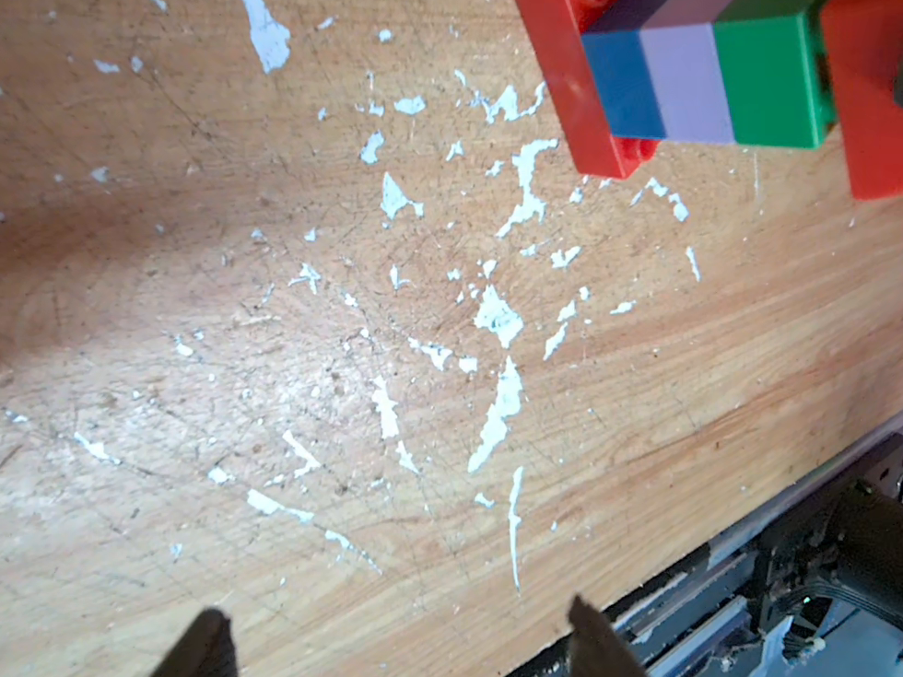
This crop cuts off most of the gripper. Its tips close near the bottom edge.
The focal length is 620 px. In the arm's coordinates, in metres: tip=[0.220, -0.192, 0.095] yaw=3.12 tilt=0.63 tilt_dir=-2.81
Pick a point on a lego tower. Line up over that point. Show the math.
Lego tower: at (713, 68)
Spot straight below the gripper: (217, 431)
Offset right in the image ≈ 0.108 m
Offset up in the image ≈ 0.081 m
Image right, in the arm's axes = (cos(yaw), sin(yaw)) = (cos(3.12), sin(3.12)) = (-1.000, 0.022)
Image up, in the arm's axes = (-sin(yaw), cos(yaw)) = (-0.022, -1.000)
Move = offset right × image right + offset up × image up = 0.108 × (-1.000, 0.022) + 0.081 × (-0.022, -1.000) = (-0.110, -0.079) m
Goal = tip + move = (0.220, -0.192) + (-0.110, -0.079) = (0.110, -0.271) m
Length of the move = √((-0.110)² + (-0.079)²) = 0.135 m
Lined up before the move (within 0.02 m)? 0.135 ≥ 0.02, so no
